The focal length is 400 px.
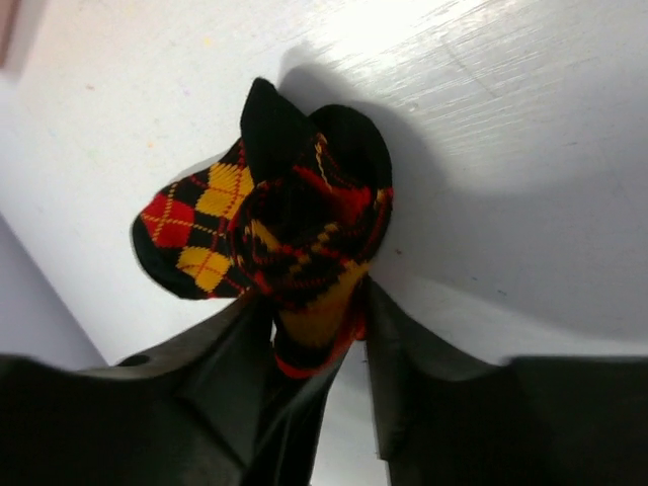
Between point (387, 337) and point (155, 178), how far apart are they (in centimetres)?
20.4

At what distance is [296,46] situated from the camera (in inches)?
5.34

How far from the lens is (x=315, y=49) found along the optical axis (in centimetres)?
13.2

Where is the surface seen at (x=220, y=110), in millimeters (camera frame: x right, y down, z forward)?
(-50, -58, 176)

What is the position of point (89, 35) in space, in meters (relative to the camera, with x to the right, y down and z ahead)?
(-0.129, -0.109, 0.209)

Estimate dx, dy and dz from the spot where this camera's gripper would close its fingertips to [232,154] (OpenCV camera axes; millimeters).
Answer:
(-37, -55, 20)

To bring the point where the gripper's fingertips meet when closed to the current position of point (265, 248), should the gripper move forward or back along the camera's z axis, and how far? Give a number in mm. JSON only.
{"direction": "back", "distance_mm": 24}

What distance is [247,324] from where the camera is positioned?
0.10 m

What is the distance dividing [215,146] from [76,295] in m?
0.49

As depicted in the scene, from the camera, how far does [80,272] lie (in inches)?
18.91

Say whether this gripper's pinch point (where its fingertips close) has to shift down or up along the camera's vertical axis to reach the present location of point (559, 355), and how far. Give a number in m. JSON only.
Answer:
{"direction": "down", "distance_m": 0.021}

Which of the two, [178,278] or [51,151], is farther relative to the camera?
[51,151]

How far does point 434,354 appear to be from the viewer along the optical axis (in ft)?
0.26

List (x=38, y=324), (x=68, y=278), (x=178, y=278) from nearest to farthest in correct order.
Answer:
(x=178, y=278)
(x=68, y=278)
(x=38, y=324)

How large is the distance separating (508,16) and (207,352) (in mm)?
104

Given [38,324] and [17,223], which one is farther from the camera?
[38,324]

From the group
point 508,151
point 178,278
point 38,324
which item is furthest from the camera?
point 38,324

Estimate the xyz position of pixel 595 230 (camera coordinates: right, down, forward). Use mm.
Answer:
(72, -3, 107)

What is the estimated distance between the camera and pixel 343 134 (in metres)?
0.13

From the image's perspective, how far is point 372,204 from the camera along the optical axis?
12.8 cm

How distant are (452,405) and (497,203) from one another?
0.09 meters

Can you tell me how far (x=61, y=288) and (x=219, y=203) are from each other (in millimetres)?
562

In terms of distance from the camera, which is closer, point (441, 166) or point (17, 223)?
point (441, 166)

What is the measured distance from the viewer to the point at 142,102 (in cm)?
21.0

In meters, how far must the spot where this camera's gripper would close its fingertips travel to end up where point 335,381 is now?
0.11

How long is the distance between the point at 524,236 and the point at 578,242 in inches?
0.56

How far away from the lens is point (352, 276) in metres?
0.12
